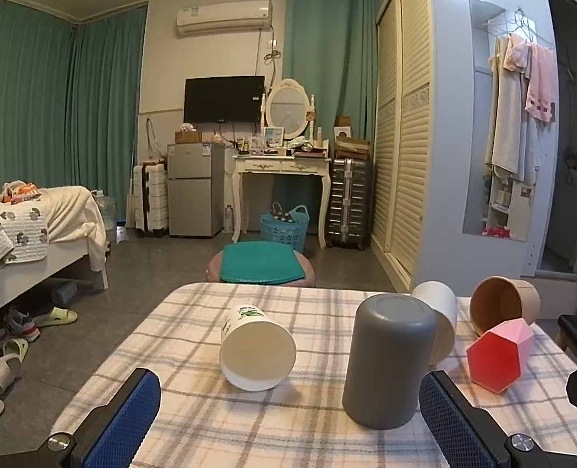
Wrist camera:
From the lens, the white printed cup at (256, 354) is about 28.1 centimetres away.
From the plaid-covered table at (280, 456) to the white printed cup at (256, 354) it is 9.6 centimetres.
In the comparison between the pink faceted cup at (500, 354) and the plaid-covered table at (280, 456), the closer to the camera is the plaid-covered table.
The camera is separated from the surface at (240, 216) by 274.6 centimetres.
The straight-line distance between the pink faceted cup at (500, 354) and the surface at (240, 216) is 256.7 centimetres.
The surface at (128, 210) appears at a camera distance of 298.9 centimetres.
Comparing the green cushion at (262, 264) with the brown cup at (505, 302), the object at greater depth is the green cushion.
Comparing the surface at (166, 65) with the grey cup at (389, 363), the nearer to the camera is the grey cup at (389, 363).
